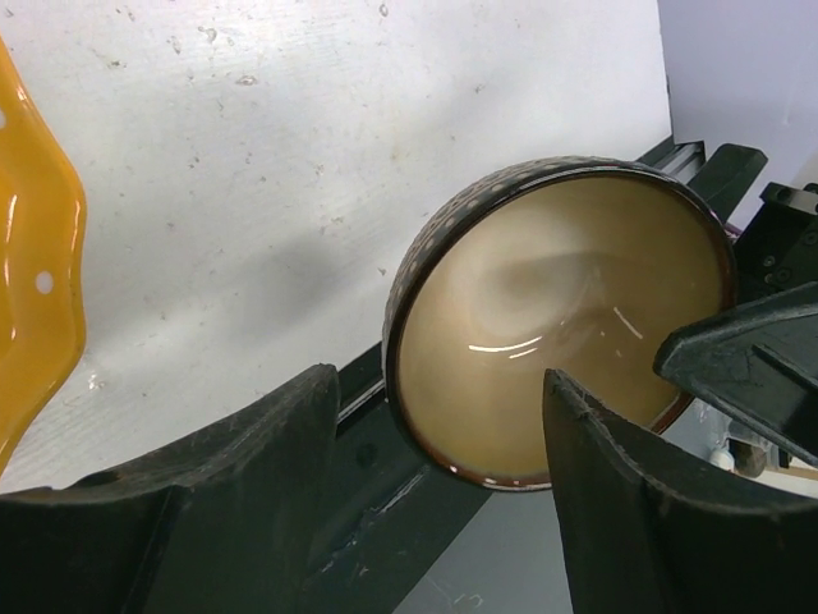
The gripper backs away from the orange dotted plate at <0, 186> by moving to the right.
Horizontal move in the image needed to bring the brown bowl at <568, 261> to the orange dotted plate at <0, 186>: left.
